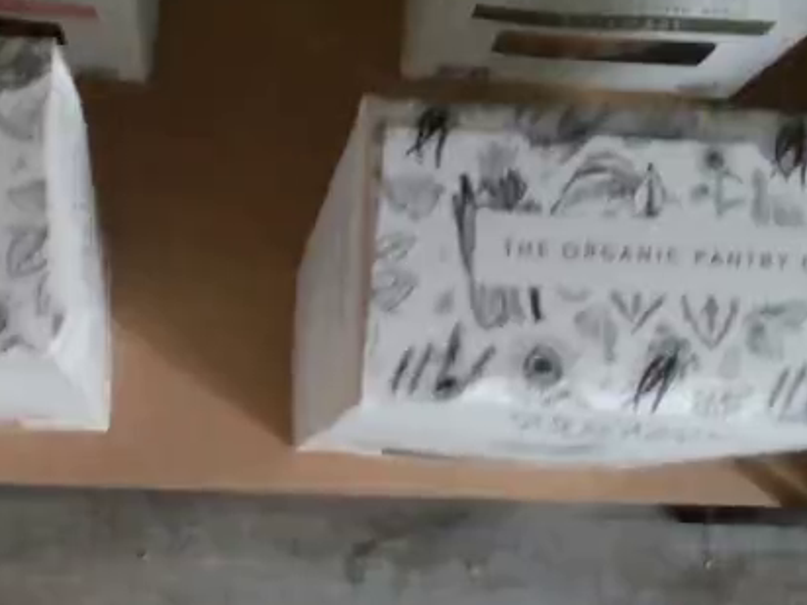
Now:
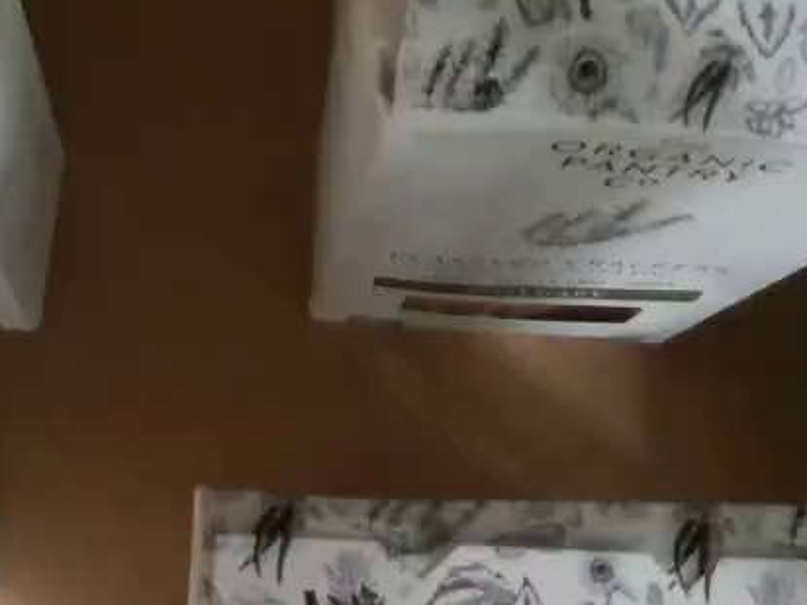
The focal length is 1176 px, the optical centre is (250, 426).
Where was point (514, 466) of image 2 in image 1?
hidden
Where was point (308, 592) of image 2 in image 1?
[463, 176]
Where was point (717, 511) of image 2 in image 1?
out of view
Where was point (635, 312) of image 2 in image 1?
[709, 50]
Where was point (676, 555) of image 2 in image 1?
[777, 149]
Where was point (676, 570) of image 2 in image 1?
[777, 161]
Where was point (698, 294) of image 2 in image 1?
[770, 25]
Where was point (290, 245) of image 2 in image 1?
[382, 3]
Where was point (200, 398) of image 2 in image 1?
[298, 147]
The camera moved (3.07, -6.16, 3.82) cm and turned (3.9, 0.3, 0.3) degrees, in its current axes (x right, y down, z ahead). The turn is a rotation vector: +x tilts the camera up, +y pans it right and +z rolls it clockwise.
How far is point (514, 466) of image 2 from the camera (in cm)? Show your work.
Match in image 1: hidden, so can't triangulate
Estimated depth: about 39.3 cm
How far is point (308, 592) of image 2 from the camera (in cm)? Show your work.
Match in image 1: (463, 176)
Lens distortion: small
With the camera's turn undone = (463, 176) rotated by (-3.9, -0.3, -0.3) degrees = (453, 258)
Disparity in y = 258 - 592 = -334 px
Pixels from centre = 258 - 426 = -168 px
Depth = (focal length * move down - pixels from centre * move ahead) / disparity = (1176 * (-6.16) - (-168) * 3.82) / (-334) = (-7244.16 - (-641.76)) / (-334) = -6602.4 / (-334) = 19.8 cm
